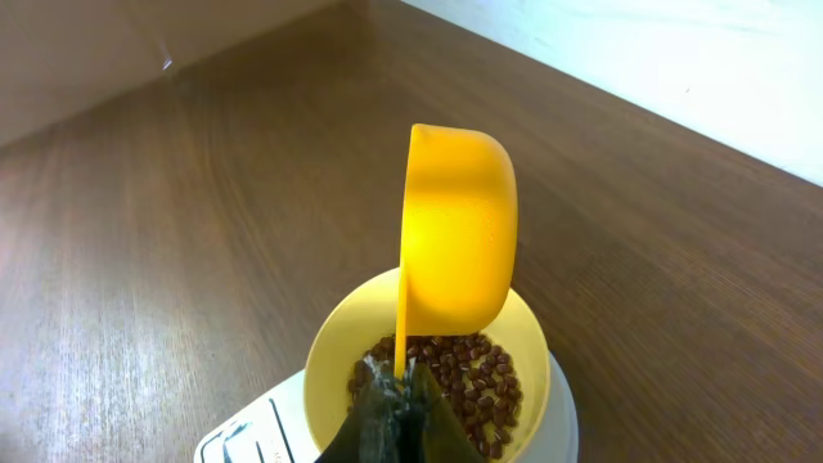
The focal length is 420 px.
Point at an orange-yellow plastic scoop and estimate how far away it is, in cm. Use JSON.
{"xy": [458, 242], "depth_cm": 10.0}
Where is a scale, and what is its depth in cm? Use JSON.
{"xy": [264, 435], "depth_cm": 25.9}
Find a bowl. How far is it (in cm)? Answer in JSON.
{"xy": [358, 323], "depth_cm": 24.1}
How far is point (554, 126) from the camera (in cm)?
43.5
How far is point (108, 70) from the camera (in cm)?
73.6
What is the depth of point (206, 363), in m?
0.329
